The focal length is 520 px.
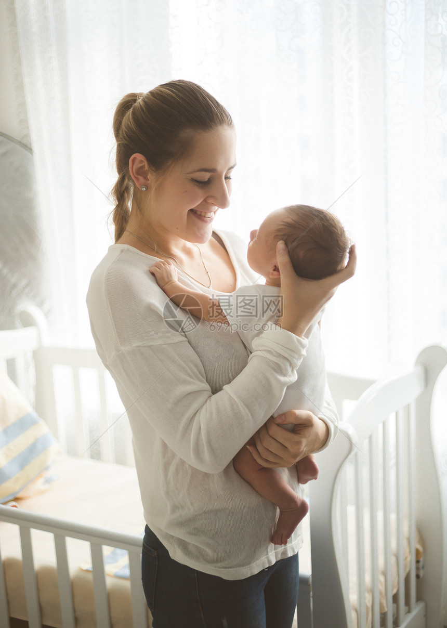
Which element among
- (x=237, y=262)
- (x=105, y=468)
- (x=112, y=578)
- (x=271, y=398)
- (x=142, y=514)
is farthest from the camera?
(x=105, y=468)

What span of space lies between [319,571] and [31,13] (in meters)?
1.87

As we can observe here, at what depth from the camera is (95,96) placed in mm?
1698

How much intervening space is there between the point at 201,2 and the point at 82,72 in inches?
18.6

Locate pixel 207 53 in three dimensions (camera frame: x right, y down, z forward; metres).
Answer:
(-0.05, -0.75, 1.50)

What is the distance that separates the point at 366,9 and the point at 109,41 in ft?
2.70

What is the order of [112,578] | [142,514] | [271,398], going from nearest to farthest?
1. [271,398]
2. [112,578]
3. [142,514]

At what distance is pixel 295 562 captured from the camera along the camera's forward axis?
2.78ft

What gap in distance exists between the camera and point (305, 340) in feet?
2.27

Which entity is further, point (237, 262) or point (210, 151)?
point (237, 262)

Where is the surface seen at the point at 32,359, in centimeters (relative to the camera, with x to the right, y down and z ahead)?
(-70, 17, 189)

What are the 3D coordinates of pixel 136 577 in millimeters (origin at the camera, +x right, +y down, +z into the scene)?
(-178, 538, 1056)

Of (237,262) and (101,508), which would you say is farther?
(101,508)

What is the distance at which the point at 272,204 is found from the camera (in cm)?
146

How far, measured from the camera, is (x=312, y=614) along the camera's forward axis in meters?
0.94

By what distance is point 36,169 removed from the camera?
1833 millimetres

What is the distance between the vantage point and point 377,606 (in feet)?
3.54

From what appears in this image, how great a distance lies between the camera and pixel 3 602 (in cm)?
125

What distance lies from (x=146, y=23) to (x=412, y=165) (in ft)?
3.03

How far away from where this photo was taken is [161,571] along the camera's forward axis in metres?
0.79

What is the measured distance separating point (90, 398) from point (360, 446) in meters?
1.22

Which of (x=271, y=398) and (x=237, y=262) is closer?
(x=271, y=398)

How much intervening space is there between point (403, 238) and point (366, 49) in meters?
0.48
